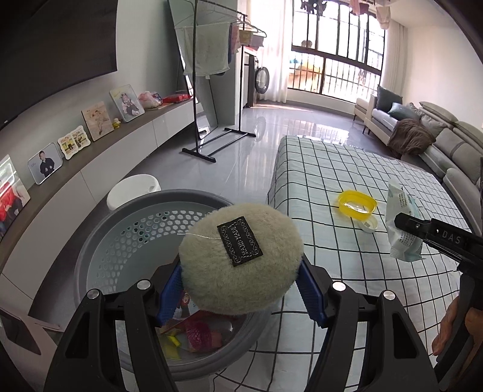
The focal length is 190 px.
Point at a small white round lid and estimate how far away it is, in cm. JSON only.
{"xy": [369, 225], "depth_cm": 25.9}
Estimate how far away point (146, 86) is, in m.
1.063
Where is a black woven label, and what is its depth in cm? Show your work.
Pixel: (240, 241)
Edges: (224, 247), (253, 234)
Apparent size = sqrt((253 - 224)^2 + (247 - 234)^2) = 32 px
Actual size ≈ 1.6 cm
Depth = focal length * actual size / apparent size = 190 * 1.6 / 32 = 9.5 cm
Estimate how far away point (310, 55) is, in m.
2.396
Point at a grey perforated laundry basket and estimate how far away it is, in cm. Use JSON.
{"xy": [99, 241], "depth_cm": 21.2}
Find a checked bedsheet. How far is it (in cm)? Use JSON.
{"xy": [332, 169], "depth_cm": 39.9}
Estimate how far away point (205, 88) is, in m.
1.548
